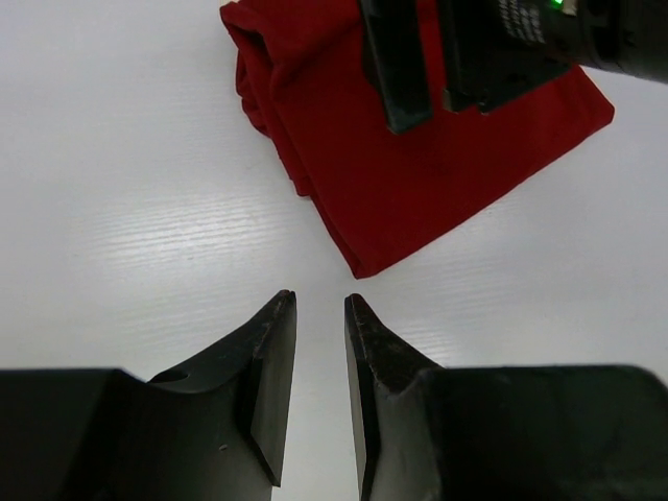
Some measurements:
So is the red cloth at (388,192) left of the fingers, or right of them? Tell me briefly. Answer: Looks like right.
I want to know how far the red cloth at (388,192) is from the camera. Answer in a sentence. Answer: That's 29.8 cm.
